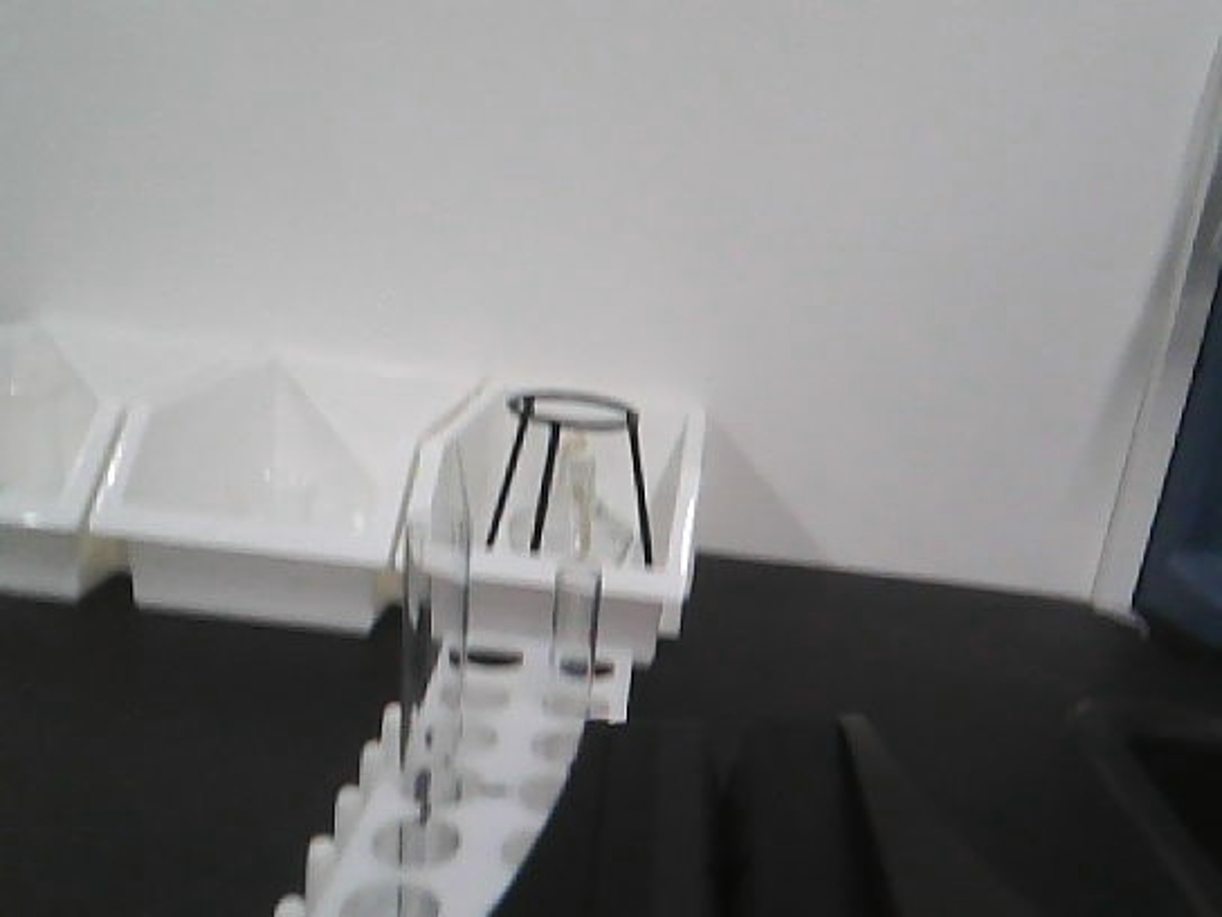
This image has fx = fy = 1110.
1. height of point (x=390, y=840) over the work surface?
It's 9.7 centimetres up.
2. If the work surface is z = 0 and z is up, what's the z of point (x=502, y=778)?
Its height is 9.6 centimetres.
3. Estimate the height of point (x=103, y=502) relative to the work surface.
Its height is 6.5 centimetres.
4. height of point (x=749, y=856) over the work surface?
Its height is 22.7 centimetres.
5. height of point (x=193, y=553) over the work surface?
It's 4.0 centimetres up.
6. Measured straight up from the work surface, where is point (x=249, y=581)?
Its height is 2.6 centimetres.
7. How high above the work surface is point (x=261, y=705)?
Its height is 0.0 centimetres.
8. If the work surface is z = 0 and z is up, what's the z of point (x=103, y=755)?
Its height is 0.0 centimetres.
